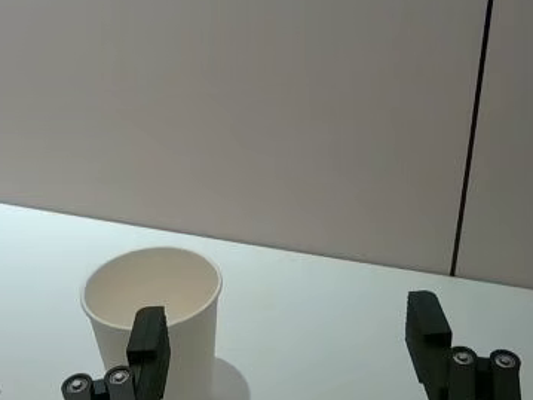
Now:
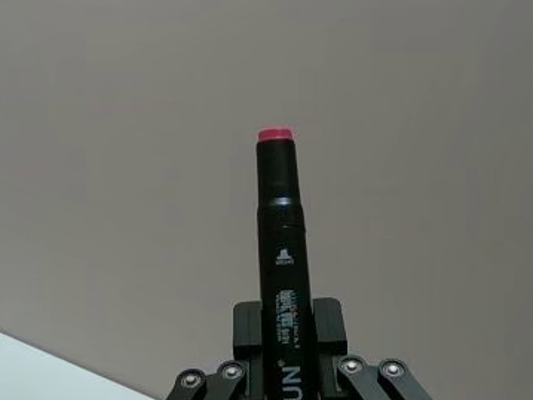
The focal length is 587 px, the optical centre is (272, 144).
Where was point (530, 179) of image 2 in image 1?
[367, 7]
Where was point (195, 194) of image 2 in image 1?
[113, 59]
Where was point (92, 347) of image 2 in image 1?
[57, 198]
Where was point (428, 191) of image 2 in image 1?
[294, 27]
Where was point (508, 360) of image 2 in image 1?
[369, 144]
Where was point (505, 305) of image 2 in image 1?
[361, 105]
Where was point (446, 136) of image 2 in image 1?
out of view
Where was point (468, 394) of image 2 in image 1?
[345, 174]
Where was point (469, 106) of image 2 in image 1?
out of view
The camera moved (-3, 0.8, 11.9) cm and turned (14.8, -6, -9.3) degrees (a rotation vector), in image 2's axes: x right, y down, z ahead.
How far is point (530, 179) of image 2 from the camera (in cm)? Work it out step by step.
Same point in image 1: (367, 7)
Lens distortion: small
Corrected for the turn = (367, 7) rotated by (-14.8, 6, 9.3) degrees = (437, 181)
Parallax in x = 437 - 530 = -93 px
Pixels from centre = 437 - 272 = 165 px
Depth = (focal length · move right - pixels from centre · move ahead) / parallax = (587 · (-3) - 165 · 11.9) / (-93) = (-1761 - 1963.5) / (-93) = -3724.5 / (-93) = 40.0 cm
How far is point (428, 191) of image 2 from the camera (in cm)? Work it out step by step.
Same point in image 1: (294, 27)
Lens distortion: small
Corrected for the turn = (294, 27) rotated by (-14.8, 6, 9.3) degrees = (362, 189)
Parallax in x = 362 - 428 = -66 px
Pixels from centre = 362 - 272 = 90 px
Depth = (focal length · move right - pixels from centre · move ahead) / parallax = (587 · (-3) - 90 · 11.9) / (-66) = (-1761 - 1071) / (-66) = -2832 / (-66) = 42.9 cm
